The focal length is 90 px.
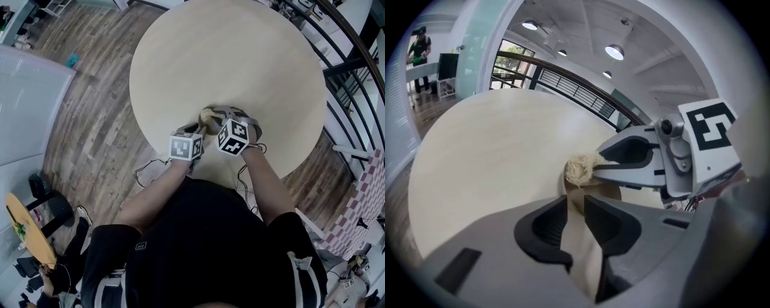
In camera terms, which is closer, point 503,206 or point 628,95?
point 503,206

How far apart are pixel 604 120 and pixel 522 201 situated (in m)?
1.031

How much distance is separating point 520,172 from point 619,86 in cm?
649.3

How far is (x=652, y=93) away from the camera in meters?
3.857

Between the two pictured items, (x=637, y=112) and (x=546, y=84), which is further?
(x=637, y=112)

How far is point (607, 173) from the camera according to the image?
0.384 ft

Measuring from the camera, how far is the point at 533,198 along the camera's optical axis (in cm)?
12.7

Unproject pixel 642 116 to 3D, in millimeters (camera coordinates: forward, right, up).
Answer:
(5285, 4636, 2517)

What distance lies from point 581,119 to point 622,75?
5.973 metres

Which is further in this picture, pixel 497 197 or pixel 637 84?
pixel 637 84

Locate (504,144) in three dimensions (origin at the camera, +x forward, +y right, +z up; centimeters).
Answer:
(15.9, -15.0, 1.6)

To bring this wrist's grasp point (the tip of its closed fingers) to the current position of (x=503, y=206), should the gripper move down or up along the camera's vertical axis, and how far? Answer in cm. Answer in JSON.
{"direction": "down", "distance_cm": 2.4}

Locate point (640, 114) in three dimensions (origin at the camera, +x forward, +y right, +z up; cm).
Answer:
(527.3, 442.8, 262.0)

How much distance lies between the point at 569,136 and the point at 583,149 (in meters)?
0.063

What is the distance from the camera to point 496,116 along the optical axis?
0.640 ft

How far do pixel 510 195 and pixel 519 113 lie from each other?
0.831ft

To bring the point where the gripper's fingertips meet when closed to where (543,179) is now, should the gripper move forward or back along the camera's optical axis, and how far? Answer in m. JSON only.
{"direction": "forward", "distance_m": 0.047}

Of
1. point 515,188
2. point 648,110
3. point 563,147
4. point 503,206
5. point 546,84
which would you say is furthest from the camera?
point 648,110

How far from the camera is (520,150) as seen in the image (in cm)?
17.0

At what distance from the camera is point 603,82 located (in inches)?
182.12

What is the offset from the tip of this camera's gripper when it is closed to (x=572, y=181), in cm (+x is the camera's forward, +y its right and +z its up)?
(2.2, -1.3, 1.0)

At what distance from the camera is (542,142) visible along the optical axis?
8.59 inches

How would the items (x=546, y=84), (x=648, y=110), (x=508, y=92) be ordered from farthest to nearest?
(x=648, y=110) → (x=546, y=84) → (x=508, y=92)

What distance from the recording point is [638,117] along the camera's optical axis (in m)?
0.836

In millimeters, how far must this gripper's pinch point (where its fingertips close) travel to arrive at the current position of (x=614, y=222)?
58

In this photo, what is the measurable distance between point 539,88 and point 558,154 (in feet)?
23.594

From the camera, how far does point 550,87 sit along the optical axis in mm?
862
